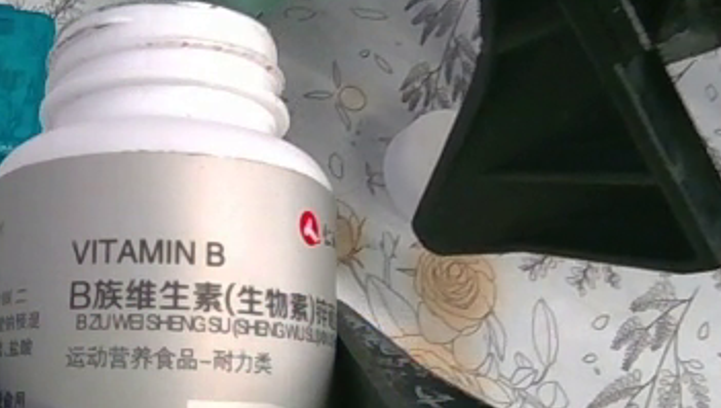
shallower of the spot at pixel x=664, y=294 and the spot at pixel x=17, y=83 = spot at pixel x=17, y=83
d_depth(the spot at pixel x=650, y=324, the spot at pixel x=444, y=181) (millimeters) = 67
the spot at pixel x=660, y=349 camera range (millimeters) = 294
camera range gap the spot at pixel x=426, y=286 over the spot at pixel x=650, y=183 (millimeters) = 64
measured distance the spot at pixel x=660, y=349 to the spot at pixel x=444, y=181 (millimeters) = 107
